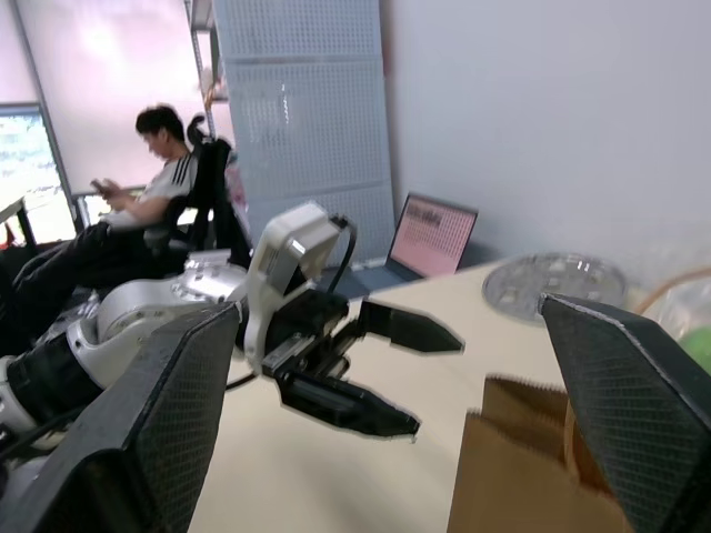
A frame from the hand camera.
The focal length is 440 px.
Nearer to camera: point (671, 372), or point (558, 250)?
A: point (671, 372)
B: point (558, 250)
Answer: A
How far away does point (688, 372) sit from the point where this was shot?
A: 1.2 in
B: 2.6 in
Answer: B
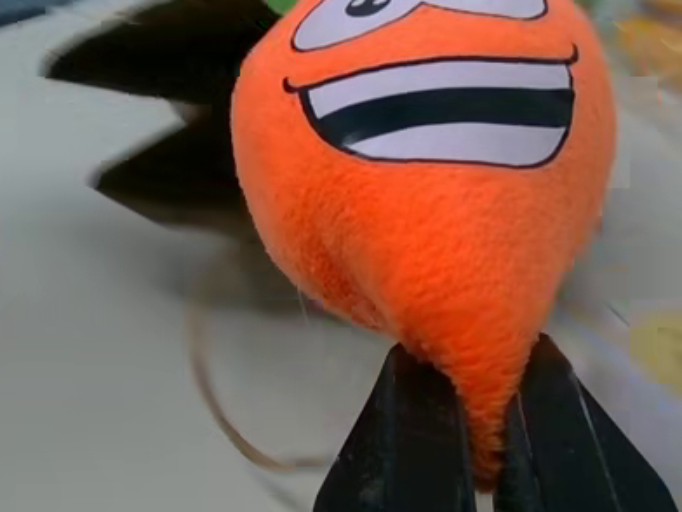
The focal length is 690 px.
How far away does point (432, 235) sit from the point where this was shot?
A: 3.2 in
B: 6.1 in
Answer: A
